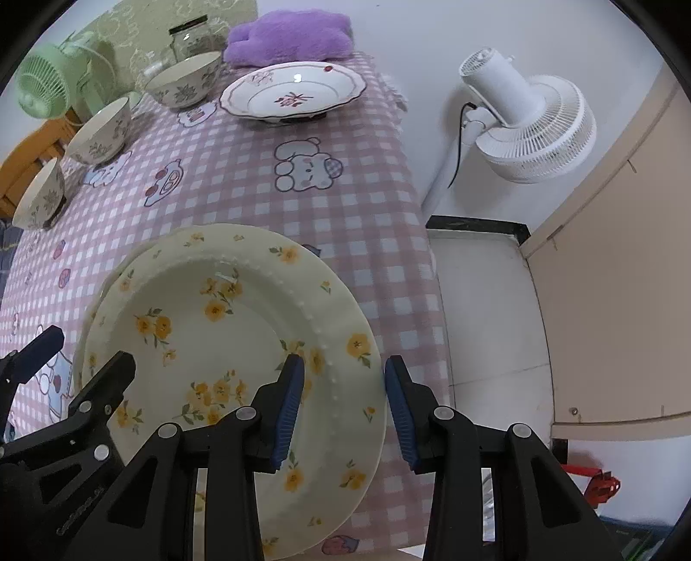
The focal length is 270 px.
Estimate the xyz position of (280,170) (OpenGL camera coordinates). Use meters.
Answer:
(-0.058, 0.116, -0.222)

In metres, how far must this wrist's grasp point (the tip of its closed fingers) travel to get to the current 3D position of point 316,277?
0.05

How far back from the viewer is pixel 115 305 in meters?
0.13

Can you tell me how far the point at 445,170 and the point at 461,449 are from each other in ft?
2.03

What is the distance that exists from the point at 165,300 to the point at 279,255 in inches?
3.37

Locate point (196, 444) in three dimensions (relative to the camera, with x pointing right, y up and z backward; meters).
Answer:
(-0.046, -0.047, -0.065)

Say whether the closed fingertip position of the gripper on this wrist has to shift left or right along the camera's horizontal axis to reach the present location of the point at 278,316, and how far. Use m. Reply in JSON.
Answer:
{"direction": "left", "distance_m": 0.036}

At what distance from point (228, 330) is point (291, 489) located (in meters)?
0.10

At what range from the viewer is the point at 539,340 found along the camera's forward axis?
2.991 feet

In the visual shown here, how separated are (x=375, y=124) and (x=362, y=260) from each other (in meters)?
0.18

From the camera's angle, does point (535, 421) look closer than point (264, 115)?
No

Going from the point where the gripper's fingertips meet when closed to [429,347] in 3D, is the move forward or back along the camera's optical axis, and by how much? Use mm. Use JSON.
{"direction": "forward", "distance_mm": 42}

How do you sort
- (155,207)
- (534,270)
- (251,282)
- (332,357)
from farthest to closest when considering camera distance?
(534,270) > (155,207) > (251,282) > (332,357)

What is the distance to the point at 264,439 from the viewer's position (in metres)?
0.07

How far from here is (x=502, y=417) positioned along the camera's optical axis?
815 millimetres

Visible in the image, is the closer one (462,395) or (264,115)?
(264,115)

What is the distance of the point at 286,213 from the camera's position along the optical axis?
20.5 cm

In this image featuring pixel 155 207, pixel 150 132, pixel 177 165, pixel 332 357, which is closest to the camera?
pixel 332 357

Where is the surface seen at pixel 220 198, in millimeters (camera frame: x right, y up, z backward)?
(-111, 88, -211)

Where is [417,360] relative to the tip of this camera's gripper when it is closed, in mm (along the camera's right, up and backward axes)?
(48, -6, -39)

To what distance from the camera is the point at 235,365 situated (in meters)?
0.15

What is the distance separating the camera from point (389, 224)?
20.3 centimetres

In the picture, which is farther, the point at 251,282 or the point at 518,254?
the point at 518,254

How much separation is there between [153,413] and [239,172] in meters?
0.22

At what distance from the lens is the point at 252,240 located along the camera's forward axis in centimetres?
14.2

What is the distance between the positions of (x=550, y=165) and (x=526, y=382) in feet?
2.93

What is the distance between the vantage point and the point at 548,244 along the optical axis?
86.3 cm
